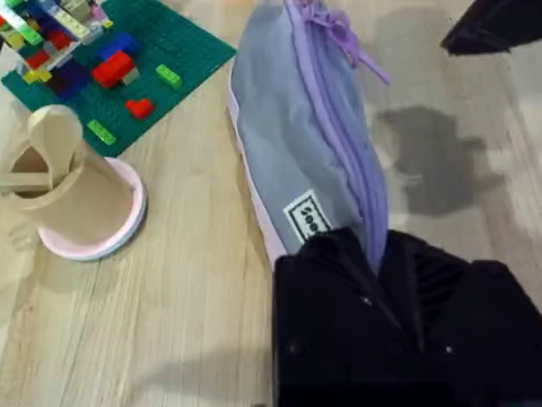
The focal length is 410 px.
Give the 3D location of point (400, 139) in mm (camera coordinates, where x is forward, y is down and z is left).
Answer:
(303, -47, -95)

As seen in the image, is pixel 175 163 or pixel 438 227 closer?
pixel 438 227

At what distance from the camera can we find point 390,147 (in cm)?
30.1

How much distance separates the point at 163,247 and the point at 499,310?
219 millimetres

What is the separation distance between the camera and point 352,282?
0.464ft

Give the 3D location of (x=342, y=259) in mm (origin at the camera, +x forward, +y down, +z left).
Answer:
(154, 21, -27)

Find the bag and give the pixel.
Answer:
(300, 147)

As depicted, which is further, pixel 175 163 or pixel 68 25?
pixel 175 163

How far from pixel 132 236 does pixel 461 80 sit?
0.900ft

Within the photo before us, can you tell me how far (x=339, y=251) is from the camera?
0.159 meters

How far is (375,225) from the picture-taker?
0.567 ft

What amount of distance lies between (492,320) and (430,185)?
17.6cm

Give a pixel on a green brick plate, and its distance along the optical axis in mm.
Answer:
[172, 117], 340 mm

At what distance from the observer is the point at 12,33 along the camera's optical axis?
0.284 m

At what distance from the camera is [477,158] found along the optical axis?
11.36 inches

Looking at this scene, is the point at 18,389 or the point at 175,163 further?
the point at 175,163

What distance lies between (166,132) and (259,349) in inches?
7.32

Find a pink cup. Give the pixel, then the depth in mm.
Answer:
[81,193], 244 mm

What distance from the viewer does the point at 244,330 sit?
0.256 m

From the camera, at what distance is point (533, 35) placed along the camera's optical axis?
5.84 inches
